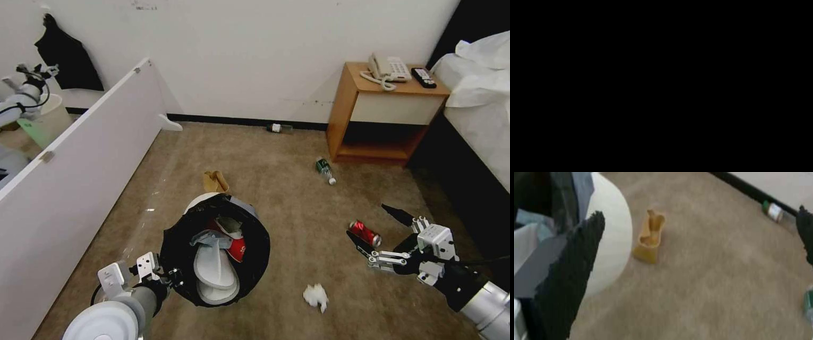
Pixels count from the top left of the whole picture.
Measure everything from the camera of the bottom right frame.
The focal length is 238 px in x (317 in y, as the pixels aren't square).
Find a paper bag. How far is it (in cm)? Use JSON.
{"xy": [650, 235], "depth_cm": 86.1}
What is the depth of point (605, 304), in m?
0.719
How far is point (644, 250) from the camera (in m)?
0.826
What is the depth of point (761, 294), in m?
0.822
